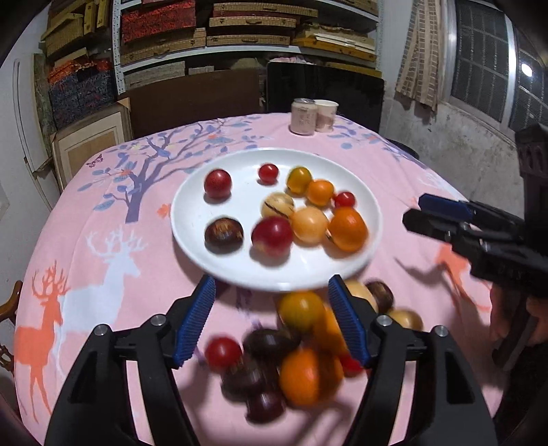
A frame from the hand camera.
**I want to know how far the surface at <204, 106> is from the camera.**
~1099 millimeters.

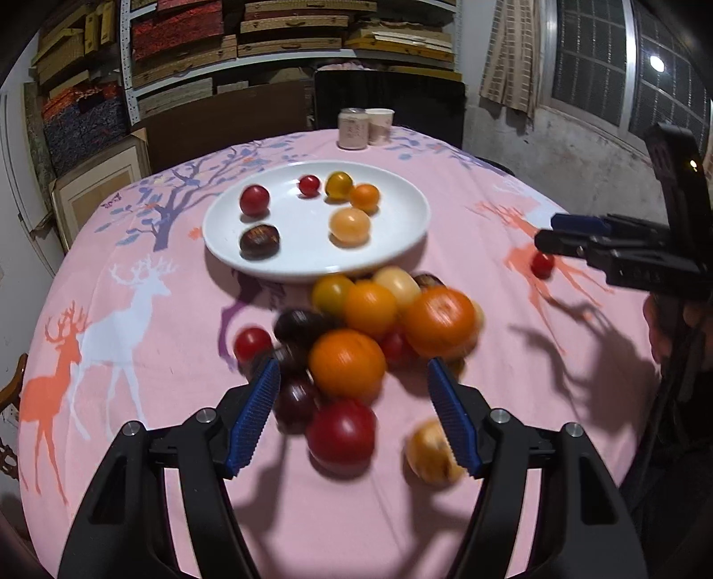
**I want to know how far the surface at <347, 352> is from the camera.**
~154 millimeters.

